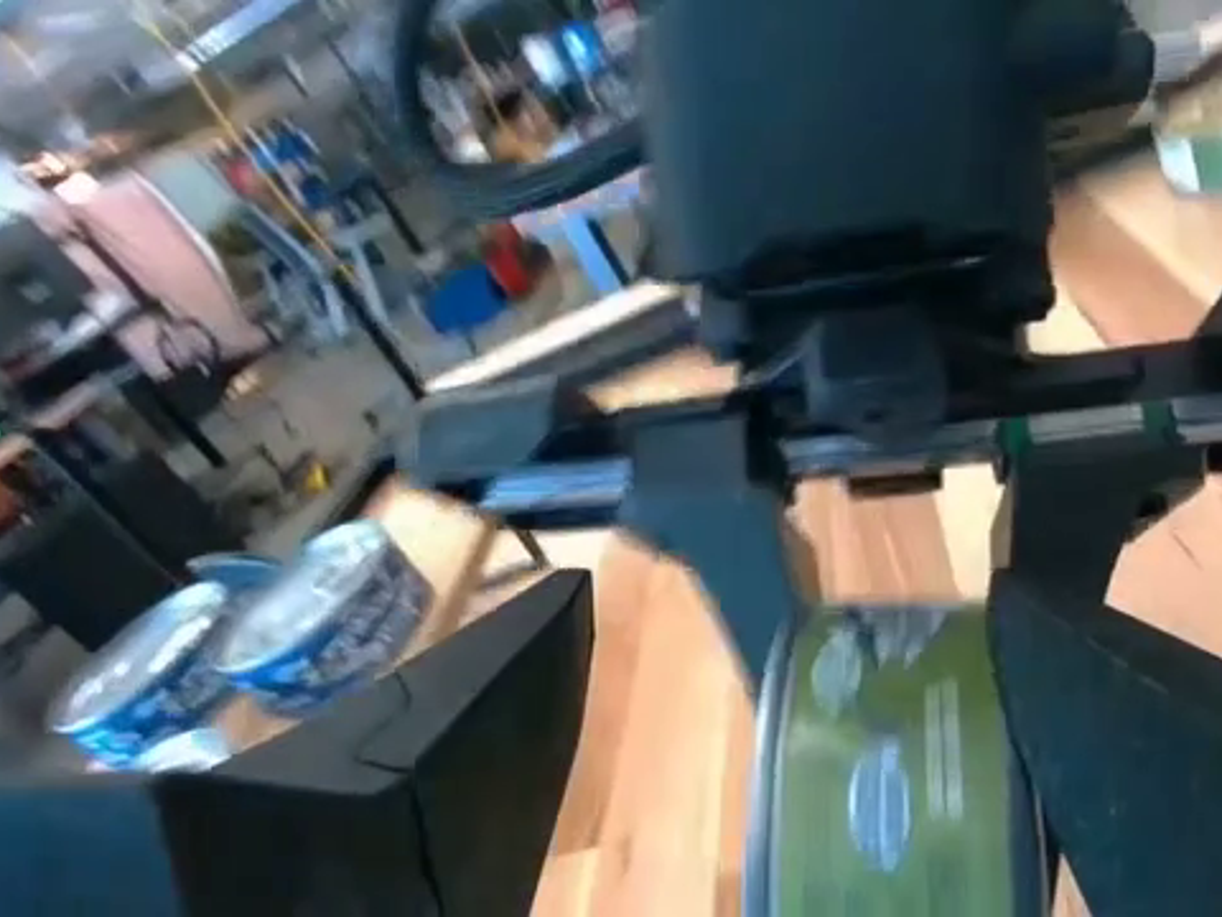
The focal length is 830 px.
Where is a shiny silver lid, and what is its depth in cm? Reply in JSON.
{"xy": [156, 640], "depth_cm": 37.9}
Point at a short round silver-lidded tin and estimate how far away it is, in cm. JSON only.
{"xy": [322, 632], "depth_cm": 31.9}
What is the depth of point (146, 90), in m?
3.616
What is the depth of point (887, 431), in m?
0.146
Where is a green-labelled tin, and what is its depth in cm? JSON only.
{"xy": [882, 767], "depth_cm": 11.4}
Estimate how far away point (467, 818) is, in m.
0.067
